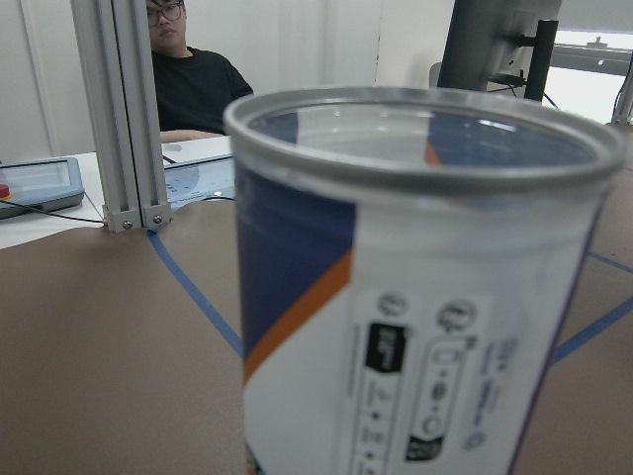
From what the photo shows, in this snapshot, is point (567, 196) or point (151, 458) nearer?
point (567, 196)

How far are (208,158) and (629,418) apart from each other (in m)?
0.888

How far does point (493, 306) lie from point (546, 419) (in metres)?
0.223

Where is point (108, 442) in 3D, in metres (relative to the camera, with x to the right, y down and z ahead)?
(-0.122, 0.119, 0.267)

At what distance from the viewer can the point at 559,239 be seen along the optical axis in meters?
0.140

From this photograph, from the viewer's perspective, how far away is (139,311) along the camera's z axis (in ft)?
1.257

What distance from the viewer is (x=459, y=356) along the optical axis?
132 millimetres

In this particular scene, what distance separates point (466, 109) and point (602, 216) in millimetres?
494

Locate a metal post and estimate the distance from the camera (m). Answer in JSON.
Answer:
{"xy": [124, 110], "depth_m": 0.456}

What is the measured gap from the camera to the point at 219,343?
350 mm

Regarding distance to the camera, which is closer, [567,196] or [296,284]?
[296,284]

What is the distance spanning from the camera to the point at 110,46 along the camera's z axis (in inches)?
16.89

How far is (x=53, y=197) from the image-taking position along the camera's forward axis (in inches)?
31.18

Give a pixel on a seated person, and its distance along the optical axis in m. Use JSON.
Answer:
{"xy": [189, 80], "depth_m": 1.573}

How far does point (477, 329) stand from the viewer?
0.124 m

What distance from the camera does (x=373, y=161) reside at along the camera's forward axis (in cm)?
10.6

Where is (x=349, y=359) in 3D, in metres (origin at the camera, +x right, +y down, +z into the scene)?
(0.011, 0.041, 0.156)

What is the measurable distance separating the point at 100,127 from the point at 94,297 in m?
0.171

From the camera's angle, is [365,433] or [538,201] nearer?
[538,201]
